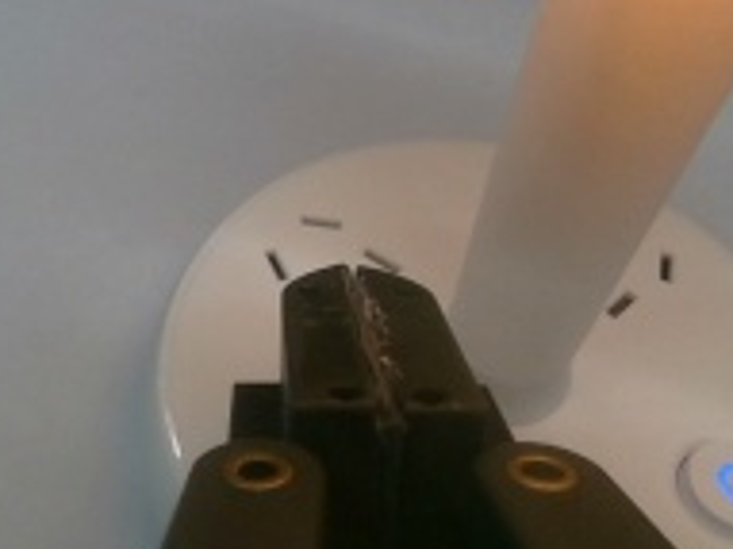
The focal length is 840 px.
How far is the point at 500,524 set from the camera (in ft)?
0.21

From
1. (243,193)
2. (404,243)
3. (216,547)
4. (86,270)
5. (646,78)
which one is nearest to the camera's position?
(216,547)

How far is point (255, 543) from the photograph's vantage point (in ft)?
0.20

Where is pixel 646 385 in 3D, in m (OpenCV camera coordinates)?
(0.046, 0.019, 0.145)

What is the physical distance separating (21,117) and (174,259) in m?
0.06

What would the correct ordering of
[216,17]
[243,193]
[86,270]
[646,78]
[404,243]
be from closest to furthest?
[646,78] < [404,243] < [86,270] < [243,193] < [216,17]

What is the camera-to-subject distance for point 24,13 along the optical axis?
0.781ft

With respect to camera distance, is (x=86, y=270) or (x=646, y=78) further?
(x=86, y=270)

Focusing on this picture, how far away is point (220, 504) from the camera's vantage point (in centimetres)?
6.5

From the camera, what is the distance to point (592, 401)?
0.14 meters

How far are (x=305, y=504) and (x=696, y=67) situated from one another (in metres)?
0.06

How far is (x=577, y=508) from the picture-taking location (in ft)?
0.22

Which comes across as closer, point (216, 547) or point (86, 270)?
point (216, 547)

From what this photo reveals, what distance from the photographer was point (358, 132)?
0.730 ft

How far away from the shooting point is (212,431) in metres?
0.13

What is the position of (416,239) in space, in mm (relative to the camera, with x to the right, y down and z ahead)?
(9, -6, 160)

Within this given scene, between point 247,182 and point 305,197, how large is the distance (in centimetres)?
4.6

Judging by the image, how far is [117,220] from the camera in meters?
0.19

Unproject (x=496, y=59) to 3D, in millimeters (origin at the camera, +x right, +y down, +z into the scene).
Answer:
(37, -62, 249)

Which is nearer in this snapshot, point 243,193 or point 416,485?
point 416,485

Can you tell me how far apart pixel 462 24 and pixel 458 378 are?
0.648 feet

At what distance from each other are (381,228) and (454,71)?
9.8 centimetres
